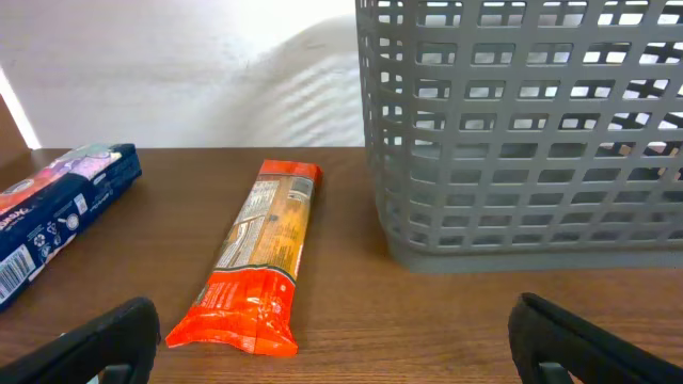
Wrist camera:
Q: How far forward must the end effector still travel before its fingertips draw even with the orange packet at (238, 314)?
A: 12.5 cm from the fingertips.
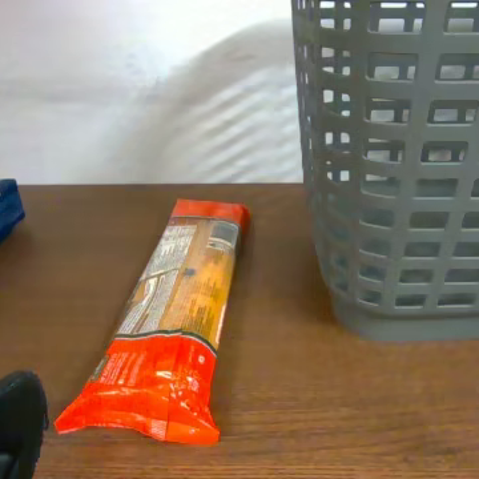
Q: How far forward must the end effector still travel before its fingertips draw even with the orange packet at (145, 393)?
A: 12.5 cm from the fingertips.
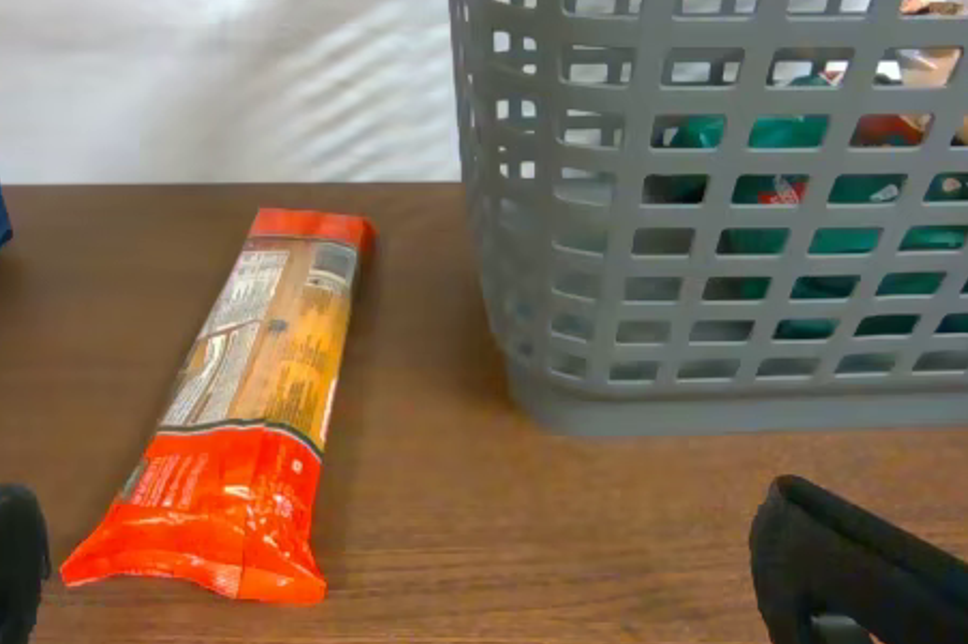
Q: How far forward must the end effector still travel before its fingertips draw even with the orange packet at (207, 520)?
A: 12.5 cm from the fingertips.
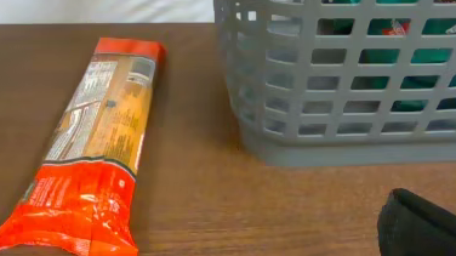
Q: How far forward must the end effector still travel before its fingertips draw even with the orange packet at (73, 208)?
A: 12.8 cm from the fingertips.
